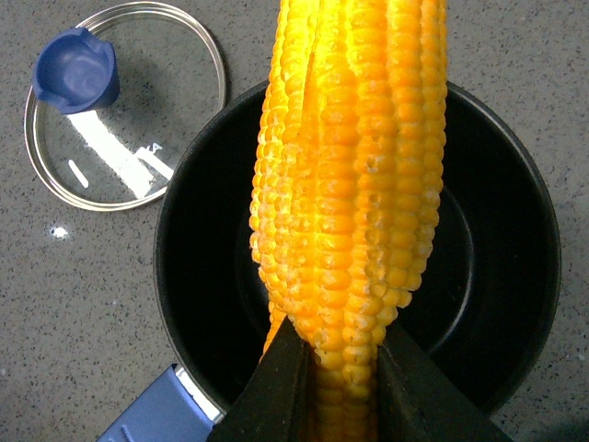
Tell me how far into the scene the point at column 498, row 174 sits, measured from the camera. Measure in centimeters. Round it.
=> It's roughly 16 cm from the lens.
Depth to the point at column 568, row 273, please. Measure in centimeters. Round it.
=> It's 21 cm away.
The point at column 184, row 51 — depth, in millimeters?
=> Looks like 290 mm.
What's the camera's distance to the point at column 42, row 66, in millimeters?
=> 246 mm, roughly.
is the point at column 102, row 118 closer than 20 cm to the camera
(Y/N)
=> N
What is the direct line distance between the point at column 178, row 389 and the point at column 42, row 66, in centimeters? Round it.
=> Close to 23 cm.
